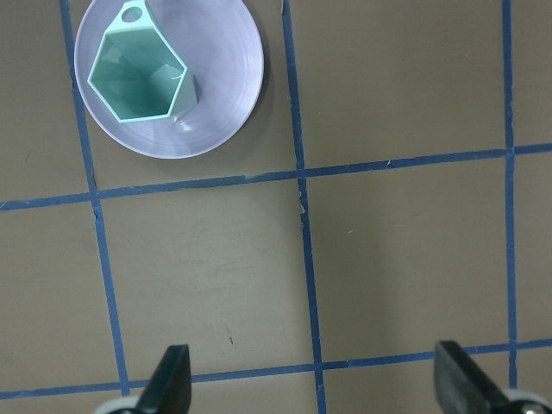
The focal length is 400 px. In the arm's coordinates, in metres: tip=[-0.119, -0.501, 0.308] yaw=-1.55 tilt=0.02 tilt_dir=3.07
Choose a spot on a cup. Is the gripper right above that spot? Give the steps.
Cup: pixel (139, 72)
Going straight down, the gripper lands at: (289, 223)
Offset right in the picture ≈ -0.162 m
Offset up in the picture ≈ 0.168 m
Picture right, in the arm's axes = (cos(yaw), sin(yaw)) = (cos(-1.55), sin(-1.55)) = (0.021, -1.000)
Picture up, in the arm's axes = (-sin(yaw), cos(yaw)) = (1.000, 0.021)
Move = offset right × picture right + offset up × picture up = -0.162 × (0.021, -1.000) + 0.168 × (1.000, 0.021) = (0.165, 0.166) m
Goal = tip + move = (-0.119, -0.501) + (0.165, 0.166) = (0.046, -0.335) m
Length of the move = √(0.165² + 0.166²) = 0.234 m
Lined up (within 0.02 m)? 0.234 ≥ 0.02, so no
